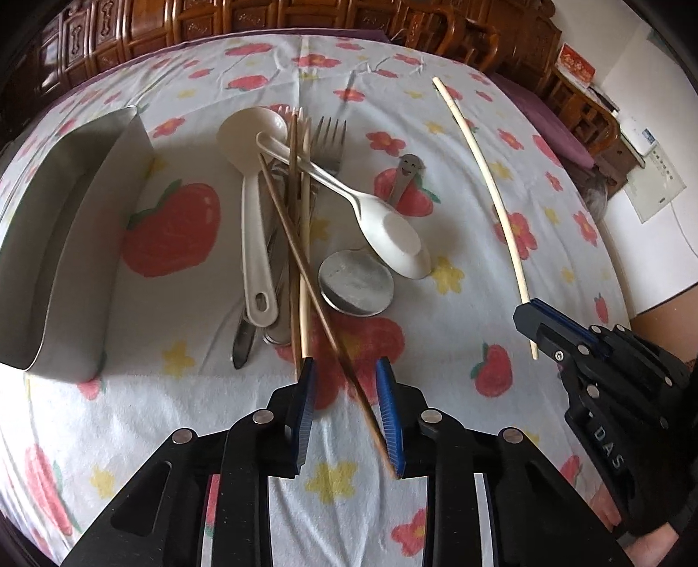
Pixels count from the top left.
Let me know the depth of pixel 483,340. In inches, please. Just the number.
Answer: 6.2
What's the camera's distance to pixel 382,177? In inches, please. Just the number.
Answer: 7.8
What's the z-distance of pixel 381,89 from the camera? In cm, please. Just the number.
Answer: 26.9
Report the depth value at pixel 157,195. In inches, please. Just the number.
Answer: 6.3
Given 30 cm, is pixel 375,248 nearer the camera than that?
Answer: Yes.
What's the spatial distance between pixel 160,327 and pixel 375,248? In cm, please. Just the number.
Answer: 13.5
